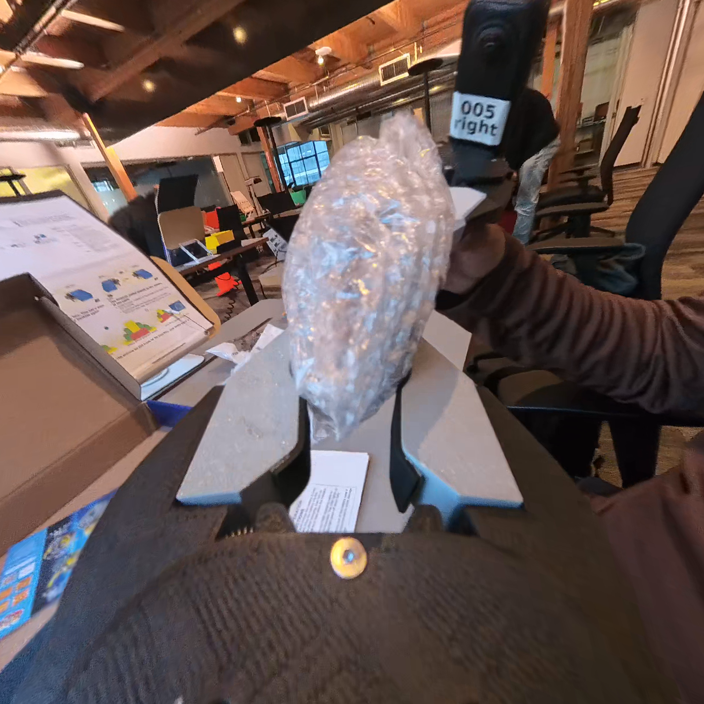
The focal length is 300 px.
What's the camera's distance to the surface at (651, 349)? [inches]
The depth is 11.3 in.
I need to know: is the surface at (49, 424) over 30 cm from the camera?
yes
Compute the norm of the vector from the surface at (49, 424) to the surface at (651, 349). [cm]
Looks like 74.3 cm.
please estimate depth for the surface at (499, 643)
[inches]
It's about 1.6 in away.
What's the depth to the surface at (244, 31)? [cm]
The surface at (244, 31) sits about 384.8 cm away.
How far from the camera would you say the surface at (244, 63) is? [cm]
Estimated at 407.5 cm.
